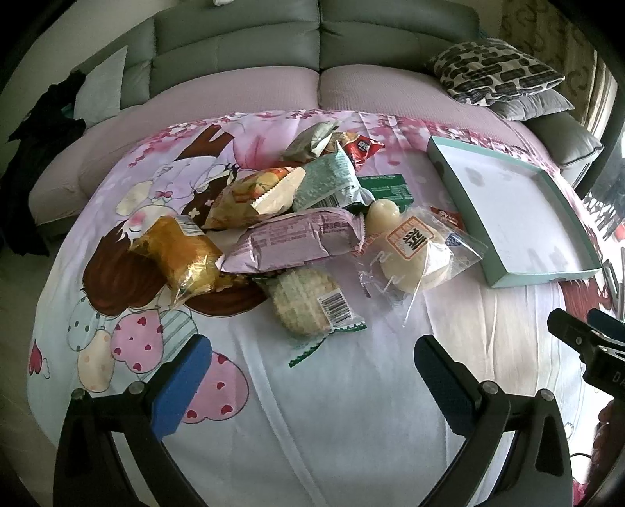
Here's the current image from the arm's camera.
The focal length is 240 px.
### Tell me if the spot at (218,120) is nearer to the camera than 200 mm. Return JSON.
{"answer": false}

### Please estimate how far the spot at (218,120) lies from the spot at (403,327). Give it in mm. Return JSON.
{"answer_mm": 448}

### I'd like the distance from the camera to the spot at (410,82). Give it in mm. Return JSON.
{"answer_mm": 500}

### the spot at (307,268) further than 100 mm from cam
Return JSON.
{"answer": true}

